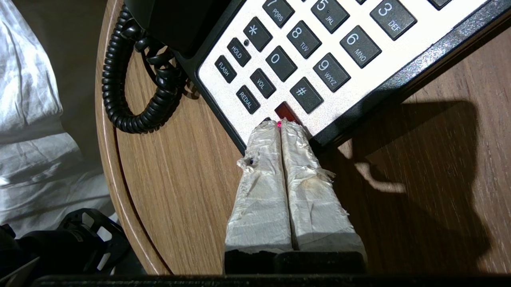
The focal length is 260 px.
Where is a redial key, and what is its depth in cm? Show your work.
Position in the image: (247, 100)
Edge pixels: (239, 89), (255, 110)
Apparent size = √((255 − 239)² + (110 − 89)²) = 26 px
Physical size ≈ 1.5 cm
Distance from the camera = focal length × physical size / apparent size = 260 × 1.5 / 26 = 15.0 cm
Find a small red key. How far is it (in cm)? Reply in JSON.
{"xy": [284, 111], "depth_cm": 12.9}
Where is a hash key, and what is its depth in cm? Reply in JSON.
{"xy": [306, 95], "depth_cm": 12.1}
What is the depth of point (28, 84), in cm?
34.4
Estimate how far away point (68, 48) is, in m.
0.381
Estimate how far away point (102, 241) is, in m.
0.450
